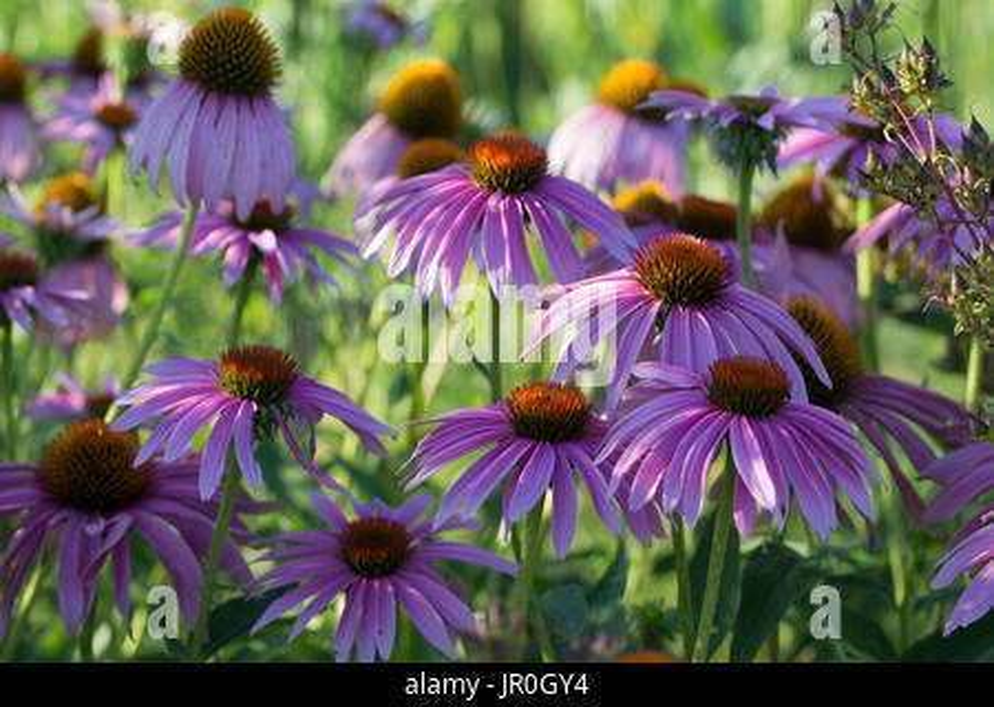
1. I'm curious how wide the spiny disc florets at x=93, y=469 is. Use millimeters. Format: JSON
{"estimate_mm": 33}
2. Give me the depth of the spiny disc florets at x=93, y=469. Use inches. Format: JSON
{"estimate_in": 21.6}
